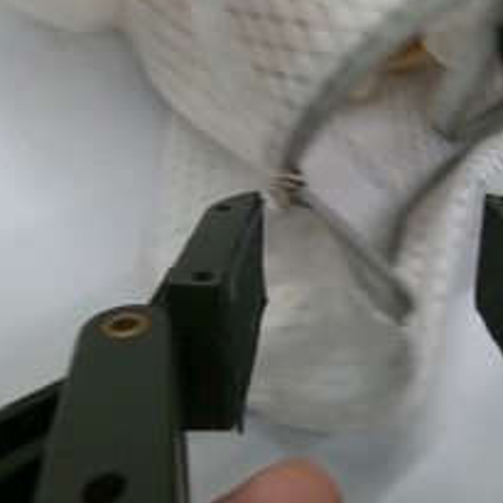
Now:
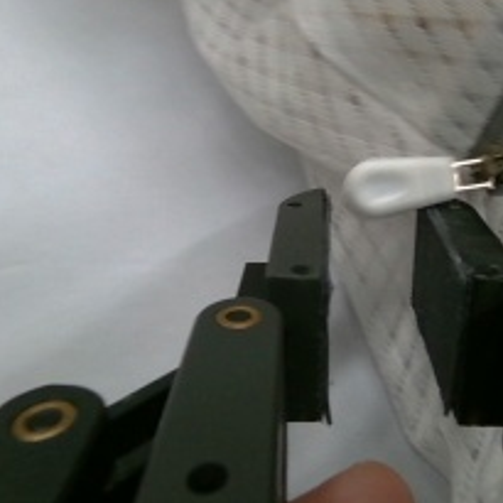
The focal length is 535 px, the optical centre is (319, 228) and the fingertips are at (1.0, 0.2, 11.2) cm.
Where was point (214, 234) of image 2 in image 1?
[129, 249]
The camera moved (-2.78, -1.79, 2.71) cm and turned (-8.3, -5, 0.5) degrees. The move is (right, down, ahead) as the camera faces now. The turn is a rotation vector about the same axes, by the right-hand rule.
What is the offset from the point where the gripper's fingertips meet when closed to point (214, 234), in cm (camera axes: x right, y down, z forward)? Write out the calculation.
Match in image 1: (129, 249)
Lens distortion: small
Corrected for the turn = (129, 249) rotated by (8.3, 5, -0.5) degrees = (179, 173)
Parallax in y = 173 - 234 = -61 px
Pixels from centre = 173 - 228 = -55 px
Depth = (focal length × move down - pixels from centre × move ahead) / parallax = (535 × (-1.79) - (-55) × 2.71) / (-61) = (-957.65 - (-149.05)) / (-61) = -808.6 / (-61) = 13.3 cm
Right of the camera = (x - centre x) × depth / focal length = (214 - 319) × 13.3 / 535 = -2.6 cm
Down from the camera = (y - centre y) × depth / focal length = (234 - 228) × 13.3 / 535 = 0.1 cm
From the fingertips = (right, down, depth) - fingertips = (-2.6, 0.1, 13.3) - (1.0, 0.2, 11.2) = (-3.6, -0.1, 2.1) cm
Between the fingers? no
